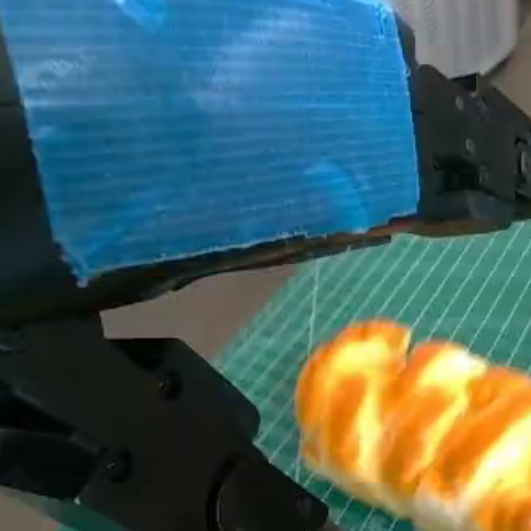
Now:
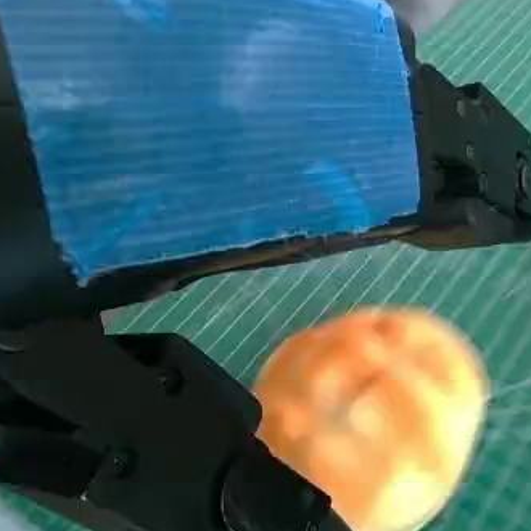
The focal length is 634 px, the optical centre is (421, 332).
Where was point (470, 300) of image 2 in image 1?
out of view
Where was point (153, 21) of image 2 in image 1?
on the gripper
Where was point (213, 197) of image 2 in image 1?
on the gripper
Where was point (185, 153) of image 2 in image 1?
on the gripper
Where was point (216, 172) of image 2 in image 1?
on the gripper
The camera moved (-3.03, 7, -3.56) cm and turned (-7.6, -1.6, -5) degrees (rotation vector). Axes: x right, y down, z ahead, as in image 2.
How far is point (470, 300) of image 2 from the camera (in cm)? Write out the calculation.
Match in image 1: out of view, so can't triangulate
Estimated depth: about 24.9 cm
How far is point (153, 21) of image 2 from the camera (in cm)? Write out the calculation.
Match in image 1: it moves with the camera, so can't triangulate
Estimated depth: about 5.5 cm
